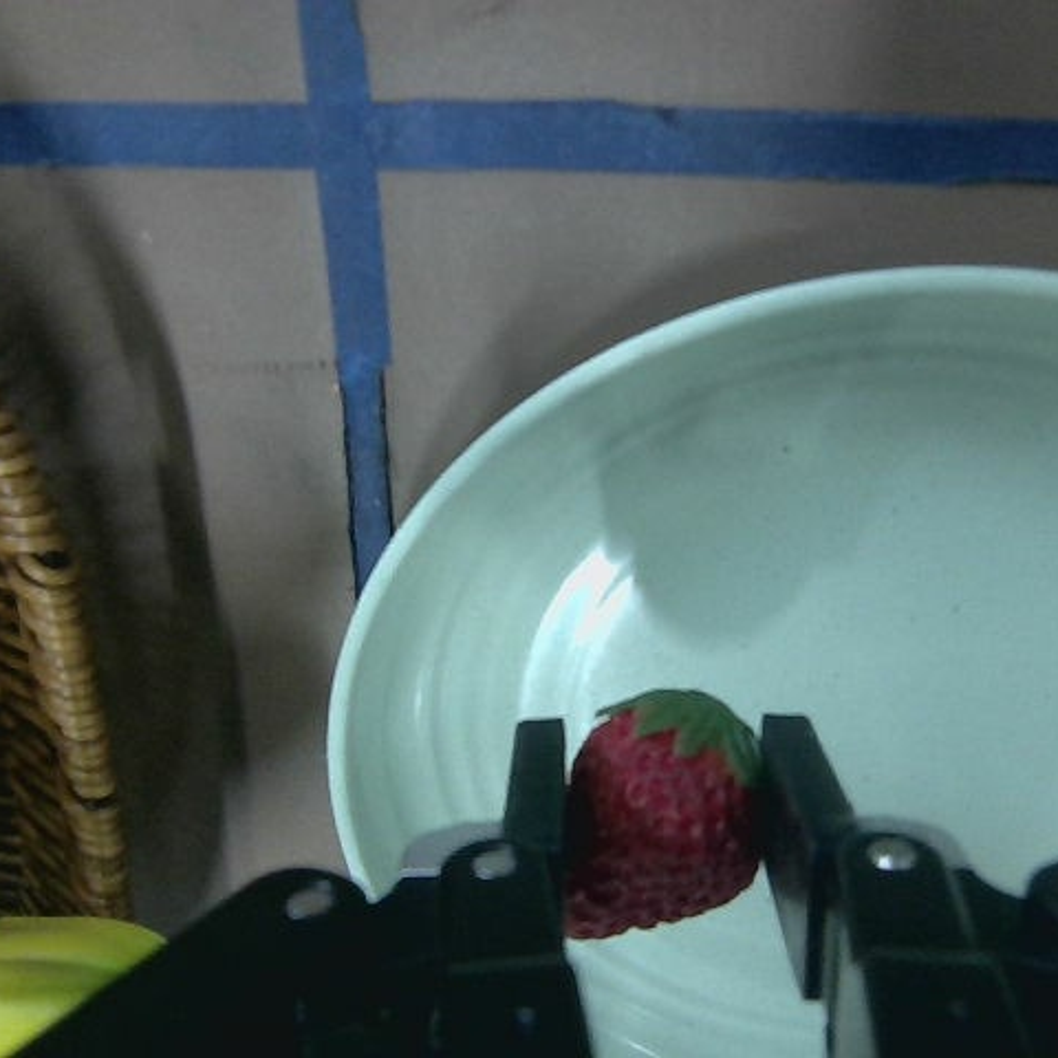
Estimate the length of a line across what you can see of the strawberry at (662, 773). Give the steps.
Physical size: about 3.2 cm
Opposite edges: (662, 691), (662, 922)
Apparent size = 922 - 691 = 231 px
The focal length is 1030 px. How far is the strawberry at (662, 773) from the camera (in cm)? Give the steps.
Distance from the camera = focal length * physical size / apparent size = 1030 * 3.2 / 231 = 14.3 cm
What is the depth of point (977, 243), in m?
0.16
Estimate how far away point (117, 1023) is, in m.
0.09
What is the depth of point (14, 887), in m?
0.23
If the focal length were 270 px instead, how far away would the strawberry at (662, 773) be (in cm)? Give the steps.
Distance from the camera = focal length * physical size / apparent size = 270 * 3.2 / 231 = 3.7 cm
